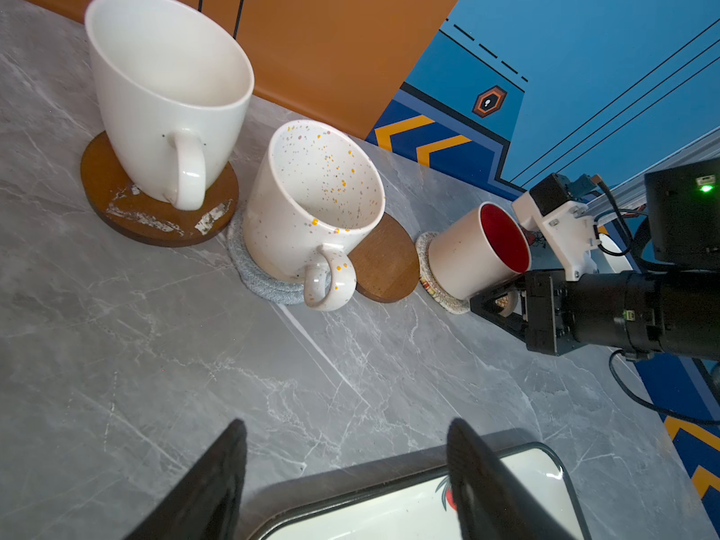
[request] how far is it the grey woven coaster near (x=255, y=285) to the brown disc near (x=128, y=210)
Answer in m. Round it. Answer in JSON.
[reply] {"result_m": 0.10}
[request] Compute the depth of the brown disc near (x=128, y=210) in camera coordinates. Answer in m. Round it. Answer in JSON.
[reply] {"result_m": 0.21}
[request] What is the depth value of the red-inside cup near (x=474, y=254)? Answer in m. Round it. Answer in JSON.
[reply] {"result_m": 0.32}
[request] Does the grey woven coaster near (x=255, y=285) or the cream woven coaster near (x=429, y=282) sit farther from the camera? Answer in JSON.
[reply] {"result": "cream woven coaster"}
